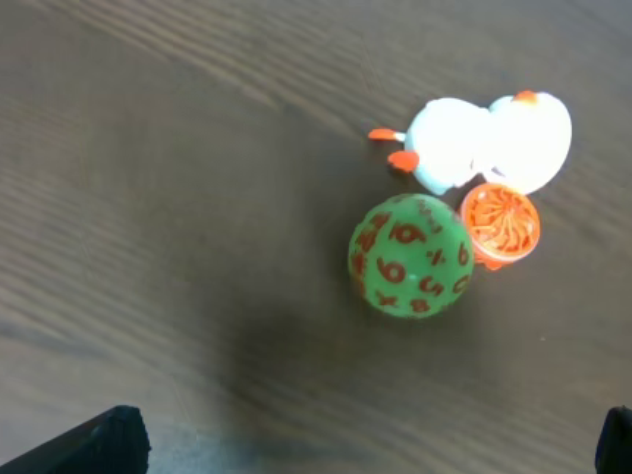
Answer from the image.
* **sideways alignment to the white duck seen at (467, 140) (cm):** 6.0 right
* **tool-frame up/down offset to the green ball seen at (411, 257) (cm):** 2.5 down
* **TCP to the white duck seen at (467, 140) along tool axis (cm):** 20.9
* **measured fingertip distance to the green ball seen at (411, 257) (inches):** 5.5
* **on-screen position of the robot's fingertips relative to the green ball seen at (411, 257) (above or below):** below
